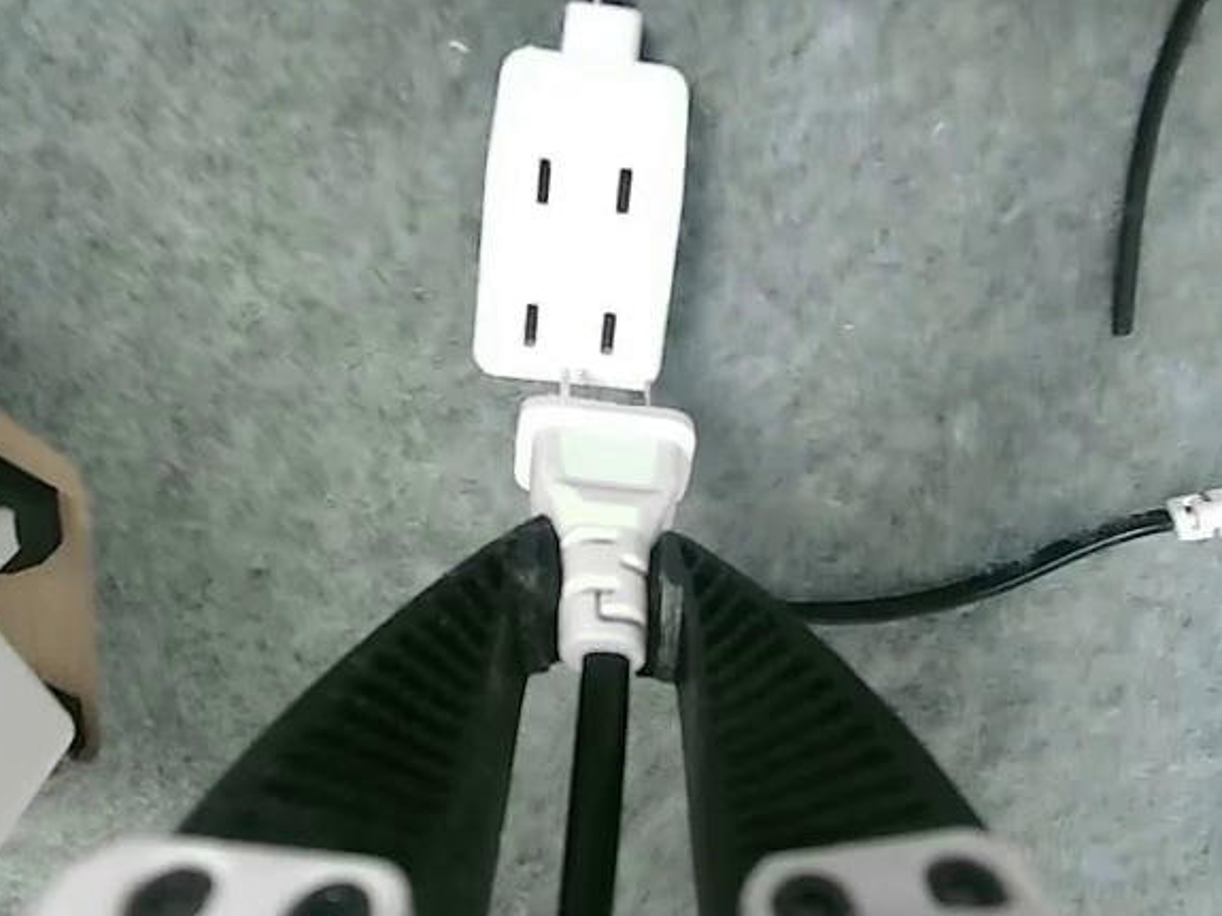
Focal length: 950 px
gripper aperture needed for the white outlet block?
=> The white outlet block: about 3 cm.
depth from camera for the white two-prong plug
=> The depth is 14 cm.
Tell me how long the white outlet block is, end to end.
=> Approximately 6 cm.
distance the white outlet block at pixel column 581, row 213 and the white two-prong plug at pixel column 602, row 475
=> Estimated: 4 cm.
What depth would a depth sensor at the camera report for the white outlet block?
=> That's 14 cm.
